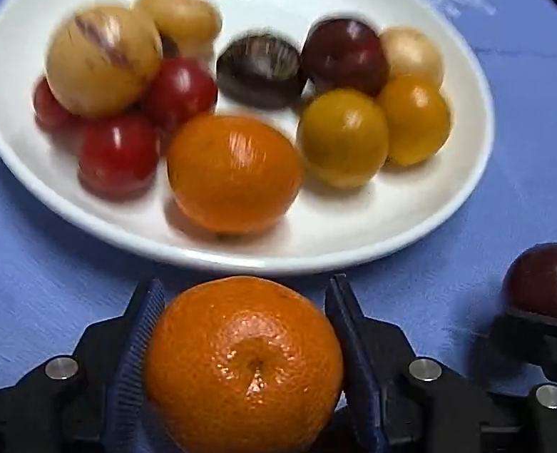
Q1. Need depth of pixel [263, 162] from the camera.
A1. Its depth is about 13.9 centimeters.

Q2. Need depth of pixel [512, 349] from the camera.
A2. Its depth is about 13.1 centimeters.

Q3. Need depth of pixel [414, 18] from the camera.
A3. Its depth is about 24.7 centimeters.

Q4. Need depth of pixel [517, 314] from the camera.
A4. Its depth is about 12.6 centimeters.

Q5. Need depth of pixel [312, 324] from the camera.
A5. Its depth is about 9.7 centimeters.

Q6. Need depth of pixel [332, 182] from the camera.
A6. Its depth is about 17.1 centimeters.

